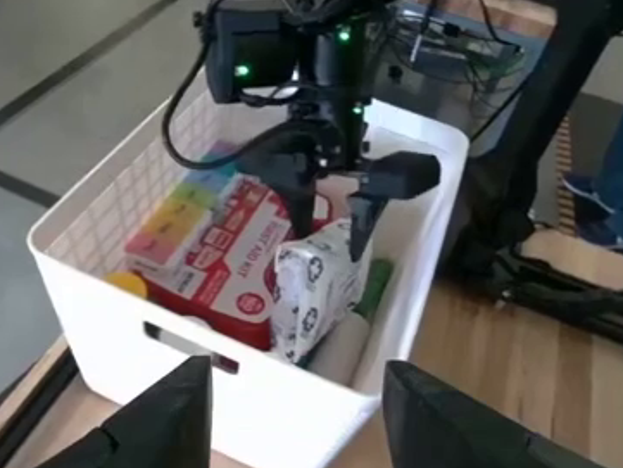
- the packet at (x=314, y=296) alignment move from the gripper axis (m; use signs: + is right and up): +0.04, -0.13
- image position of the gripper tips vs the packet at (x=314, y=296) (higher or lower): lower
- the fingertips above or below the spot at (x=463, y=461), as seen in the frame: above
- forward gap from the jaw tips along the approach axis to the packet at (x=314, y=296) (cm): 39
